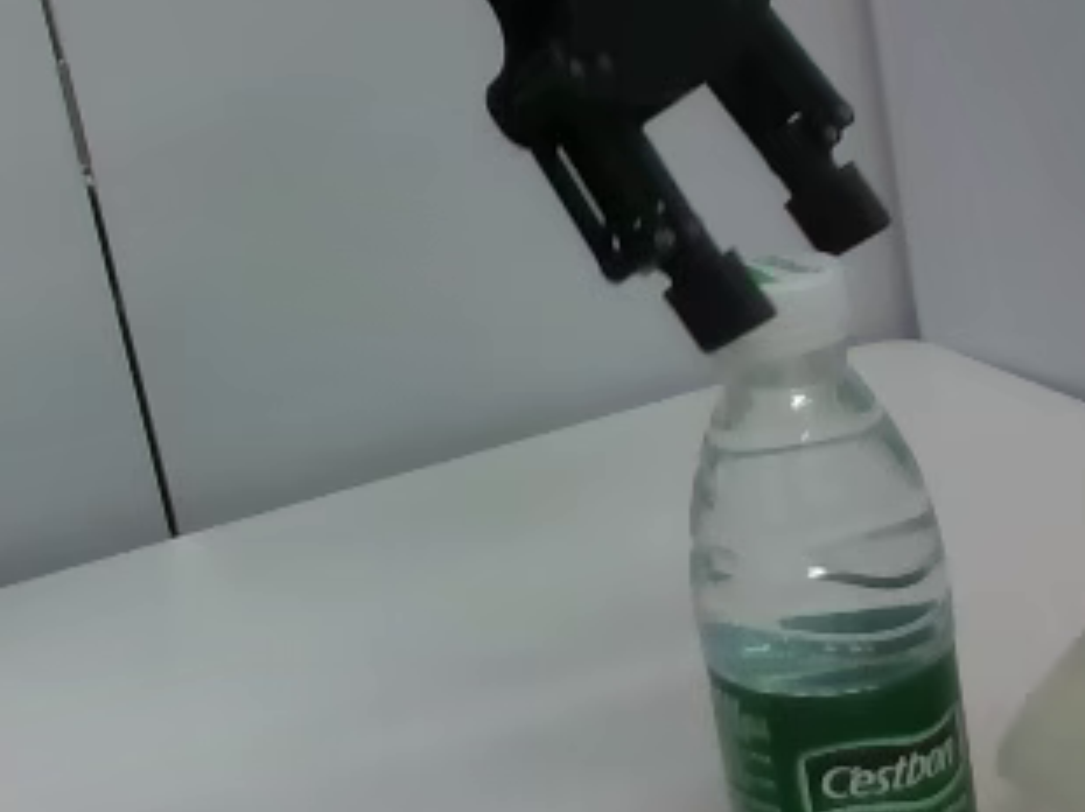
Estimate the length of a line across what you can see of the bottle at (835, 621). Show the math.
Actual size ≈ 5.7 cm
Edge pixels: (704, 643), (949, 603)
Apparent size = sqrt((949 - 704)^2 + (643 - 603)^2) = 248 px
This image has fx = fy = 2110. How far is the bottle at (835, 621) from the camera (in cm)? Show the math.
Depth = focal length * actual size / apparent size = 2110 * 5.7 / 248 = 48.5 cm
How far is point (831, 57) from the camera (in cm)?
94.1
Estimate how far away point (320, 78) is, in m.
0.910
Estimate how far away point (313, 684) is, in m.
0.751
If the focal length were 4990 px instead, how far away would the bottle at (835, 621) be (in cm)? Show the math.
Depth = focal length * actual size / apparent size = 4990 * 5.7 / 248 = 114.7 cm
